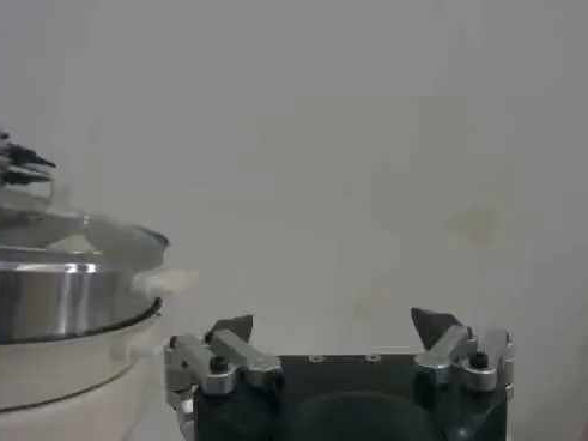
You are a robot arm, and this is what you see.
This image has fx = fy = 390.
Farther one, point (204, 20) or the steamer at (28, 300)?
Point (204, 20) lies farther out.
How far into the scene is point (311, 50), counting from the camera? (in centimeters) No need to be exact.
The camera is 66 centimeters from point (311, 50).
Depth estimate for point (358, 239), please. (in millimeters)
672 millimeters or so.
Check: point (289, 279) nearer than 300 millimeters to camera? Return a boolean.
false
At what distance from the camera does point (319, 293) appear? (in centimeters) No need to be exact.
69 centimeters or so.
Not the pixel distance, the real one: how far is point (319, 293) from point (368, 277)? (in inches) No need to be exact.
roughly 4 inches
